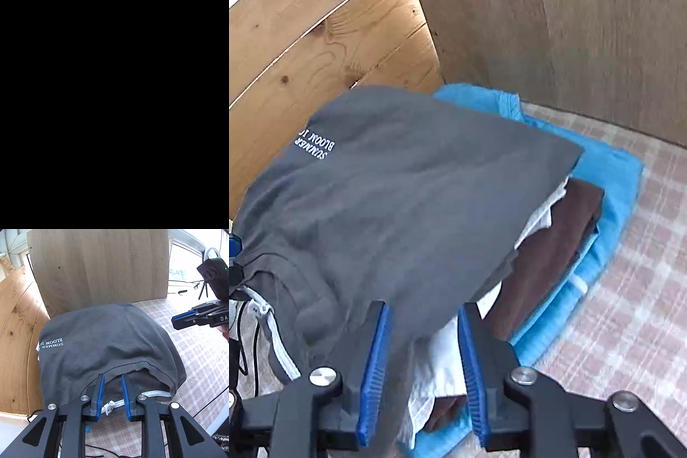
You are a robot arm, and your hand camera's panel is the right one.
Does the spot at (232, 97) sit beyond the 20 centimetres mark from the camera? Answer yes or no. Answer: Yes
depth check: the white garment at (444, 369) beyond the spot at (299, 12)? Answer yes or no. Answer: No
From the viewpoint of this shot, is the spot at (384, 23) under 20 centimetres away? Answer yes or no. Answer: No
